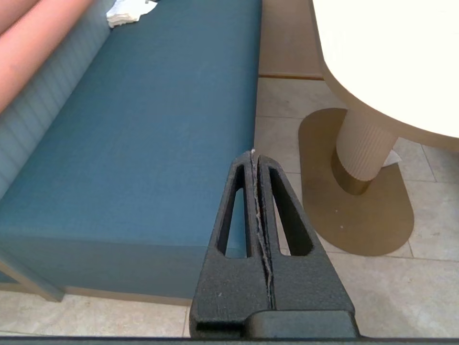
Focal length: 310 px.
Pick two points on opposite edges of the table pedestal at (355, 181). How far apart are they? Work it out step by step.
Physical size: about 39.7 cm
Edge pixels: (302, 193), (400, 171)
Size in the image = sqrt((400 - 302)^2 + (193 - 171)^2) = 100 px
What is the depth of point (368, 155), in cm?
97.2
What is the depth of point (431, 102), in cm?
34.9
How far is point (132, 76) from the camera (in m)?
0.845
